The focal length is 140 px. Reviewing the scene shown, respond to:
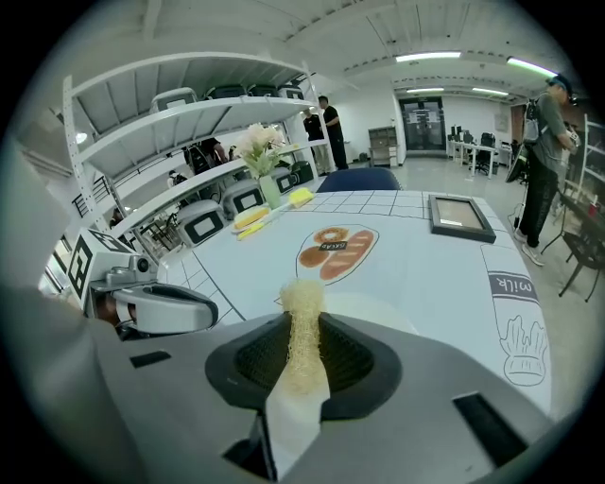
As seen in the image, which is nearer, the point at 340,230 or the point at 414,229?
the point at 414,229

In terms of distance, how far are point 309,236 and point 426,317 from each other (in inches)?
9.22

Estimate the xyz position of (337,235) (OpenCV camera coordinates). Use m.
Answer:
(0.060, -0.015, 0.268)

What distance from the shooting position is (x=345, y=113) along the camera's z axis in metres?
3.483

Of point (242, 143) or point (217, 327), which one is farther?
point (242, 143)

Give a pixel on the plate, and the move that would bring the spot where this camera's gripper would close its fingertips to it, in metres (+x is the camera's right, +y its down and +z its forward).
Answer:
(382, 310), offset (0.083, 0.014, 0.018)

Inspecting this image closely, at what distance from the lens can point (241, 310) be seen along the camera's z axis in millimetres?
183

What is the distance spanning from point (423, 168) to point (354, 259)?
4.609 m

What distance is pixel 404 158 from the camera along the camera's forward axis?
11.978 feet

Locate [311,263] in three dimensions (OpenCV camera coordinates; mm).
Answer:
(9, 31, 226)

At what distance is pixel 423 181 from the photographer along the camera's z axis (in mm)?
2342

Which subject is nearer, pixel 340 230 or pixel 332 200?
pixel 340 230

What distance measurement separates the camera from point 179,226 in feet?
2.356

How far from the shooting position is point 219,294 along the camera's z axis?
223 mm

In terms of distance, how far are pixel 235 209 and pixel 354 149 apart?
4698 millimetres

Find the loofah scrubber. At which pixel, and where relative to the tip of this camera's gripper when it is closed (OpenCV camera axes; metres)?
(302, 301), offset (0.005, -0.009, -0.002)

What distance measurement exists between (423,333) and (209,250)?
51.0 cm

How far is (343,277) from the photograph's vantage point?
0.184 metres

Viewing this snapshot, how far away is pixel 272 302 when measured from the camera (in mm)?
183
